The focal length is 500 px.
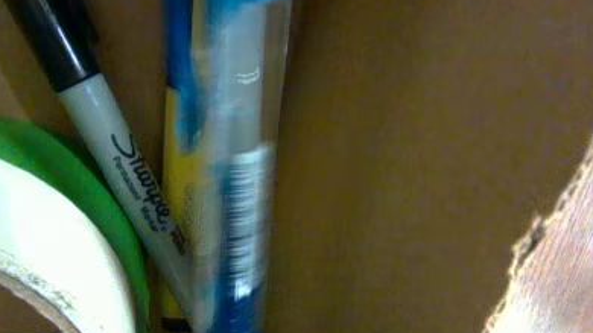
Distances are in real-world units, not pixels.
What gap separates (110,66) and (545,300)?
0.20 meters

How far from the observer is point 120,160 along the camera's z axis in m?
0.13

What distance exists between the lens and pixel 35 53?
11.6 centimetres

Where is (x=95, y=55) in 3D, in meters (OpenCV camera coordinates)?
(-0.054, -0.030, 0.128)

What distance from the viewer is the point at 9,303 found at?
14.9cm

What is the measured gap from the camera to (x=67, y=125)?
132mm

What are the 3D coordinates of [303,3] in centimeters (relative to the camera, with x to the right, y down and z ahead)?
(0.1, -4.4, 13.8)

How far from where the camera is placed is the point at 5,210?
7.6cm

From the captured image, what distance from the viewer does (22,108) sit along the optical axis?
4.98 inches

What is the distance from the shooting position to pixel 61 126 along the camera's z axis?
5.17 inches

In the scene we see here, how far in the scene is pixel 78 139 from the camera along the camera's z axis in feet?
0.44

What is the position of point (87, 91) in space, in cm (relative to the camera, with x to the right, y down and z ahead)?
(-5.1, -1.8, 11.7)

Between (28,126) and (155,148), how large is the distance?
1.38 inches

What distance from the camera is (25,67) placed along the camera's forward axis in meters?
0.12
